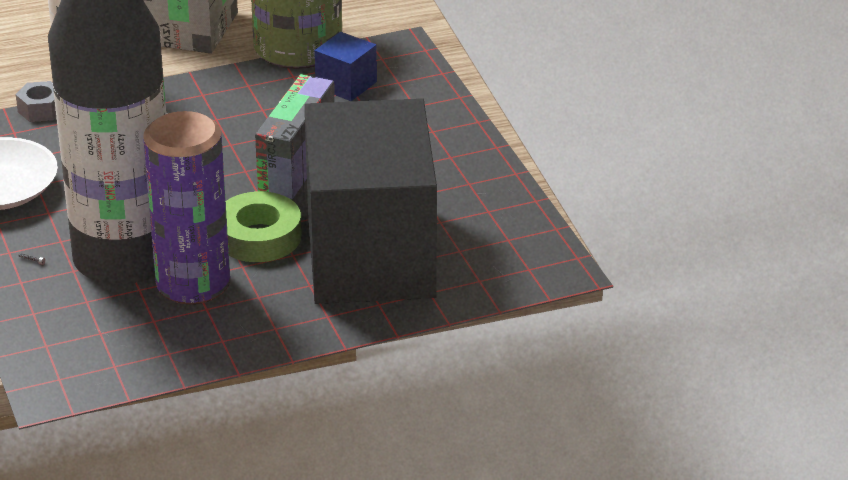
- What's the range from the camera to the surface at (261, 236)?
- 1.64 meters
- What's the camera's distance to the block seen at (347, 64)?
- 1.80 meters
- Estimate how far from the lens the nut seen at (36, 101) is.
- 1.79 meters
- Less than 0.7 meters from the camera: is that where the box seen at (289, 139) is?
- no
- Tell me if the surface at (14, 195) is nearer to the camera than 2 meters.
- yes
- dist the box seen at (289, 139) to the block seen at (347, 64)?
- 0.17 meters
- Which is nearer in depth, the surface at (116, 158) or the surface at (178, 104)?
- the surface at (116, 158)
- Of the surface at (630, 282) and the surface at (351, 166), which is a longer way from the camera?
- the surface at (630, 282)
